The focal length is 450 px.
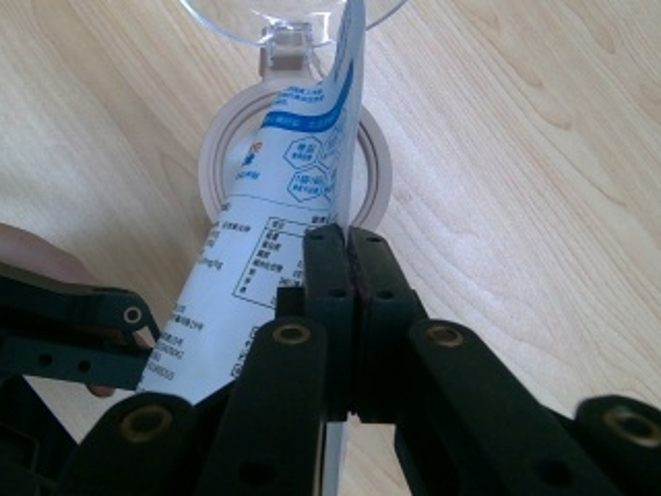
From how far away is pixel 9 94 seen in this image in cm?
24.5

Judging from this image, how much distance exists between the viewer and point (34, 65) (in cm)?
24.7

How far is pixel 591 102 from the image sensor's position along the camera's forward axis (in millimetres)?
307

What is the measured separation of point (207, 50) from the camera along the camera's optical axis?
0.264m

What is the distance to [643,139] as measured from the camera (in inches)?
12.33

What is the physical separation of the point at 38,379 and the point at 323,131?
0.223 m

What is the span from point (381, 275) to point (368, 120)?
112 mm

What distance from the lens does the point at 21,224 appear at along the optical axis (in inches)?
9.66

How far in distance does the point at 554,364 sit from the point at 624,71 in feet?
0.661

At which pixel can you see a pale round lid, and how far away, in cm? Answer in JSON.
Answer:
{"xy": [222, 156], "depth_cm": 17.6}

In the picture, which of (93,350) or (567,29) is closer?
(93,350)

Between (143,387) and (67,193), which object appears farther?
(67,193)

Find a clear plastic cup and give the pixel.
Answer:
(290, 15)

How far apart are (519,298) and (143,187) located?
24.4cm

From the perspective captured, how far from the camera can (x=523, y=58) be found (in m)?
0.299

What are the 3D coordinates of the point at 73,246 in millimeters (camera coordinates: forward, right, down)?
(250, -149, -1)

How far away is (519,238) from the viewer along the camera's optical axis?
11.70 inches

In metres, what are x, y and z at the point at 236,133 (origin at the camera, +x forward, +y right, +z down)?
(0.178, -0.038, -0.046)
